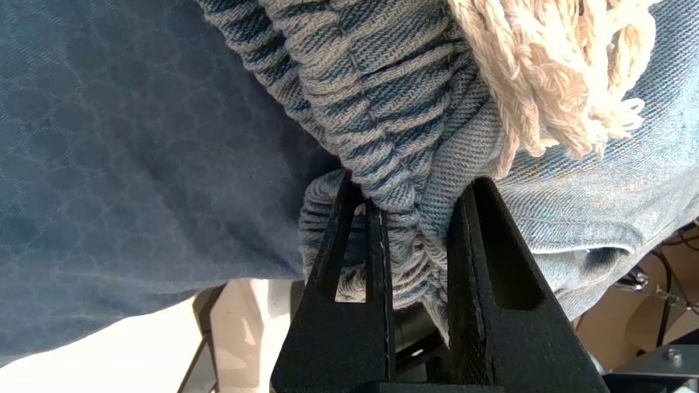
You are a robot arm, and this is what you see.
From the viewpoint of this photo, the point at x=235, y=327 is 0.500 m away.
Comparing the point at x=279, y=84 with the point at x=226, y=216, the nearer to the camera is the point at x=279, y=84.
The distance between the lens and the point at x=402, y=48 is 0.095 m.
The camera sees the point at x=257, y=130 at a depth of 0.117 m.
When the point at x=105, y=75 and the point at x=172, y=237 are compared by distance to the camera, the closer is the point at x=105, y=75.
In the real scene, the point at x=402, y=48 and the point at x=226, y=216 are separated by 0.067 m, point to point.
